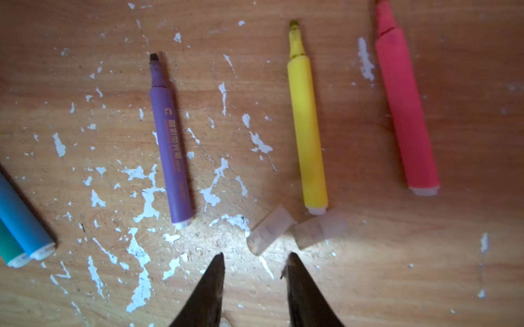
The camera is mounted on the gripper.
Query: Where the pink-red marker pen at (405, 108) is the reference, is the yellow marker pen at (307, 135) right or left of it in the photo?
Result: left
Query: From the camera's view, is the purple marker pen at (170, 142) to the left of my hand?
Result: Yes
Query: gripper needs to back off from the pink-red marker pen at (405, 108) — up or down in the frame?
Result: down
